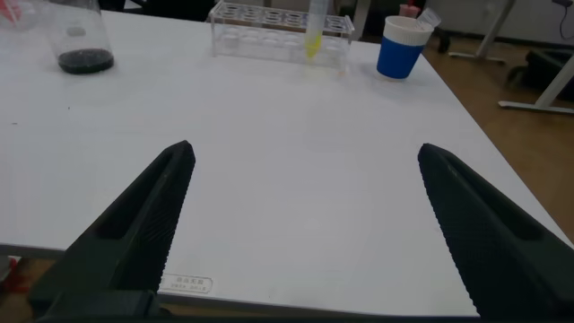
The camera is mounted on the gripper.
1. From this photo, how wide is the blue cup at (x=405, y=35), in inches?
Somewhere near 2.5 in.
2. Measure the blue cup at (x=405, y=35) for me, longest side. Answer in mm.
About 102 mm, I think.
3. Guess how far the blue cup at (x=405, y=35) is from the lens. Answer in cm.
About 45.0 cm.
